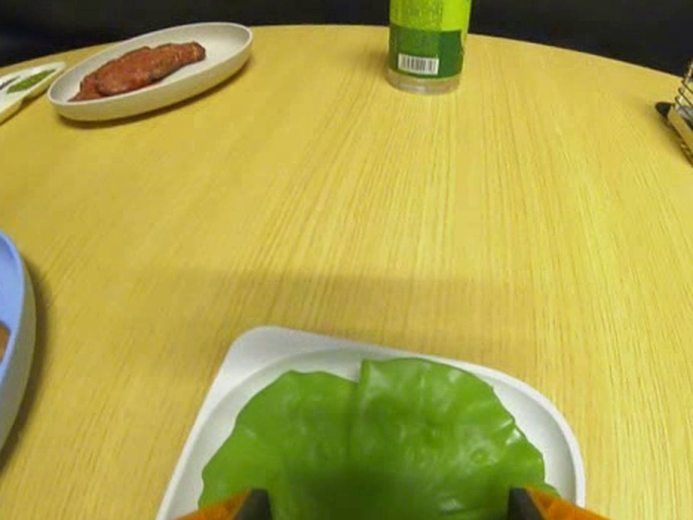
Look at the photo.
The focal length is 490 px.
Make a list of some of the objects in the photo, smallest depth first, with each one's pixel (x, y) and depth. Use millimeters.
1. brown meat: [132, 70]; 347 mm
2. white plate: [227, 46]; 405 mm

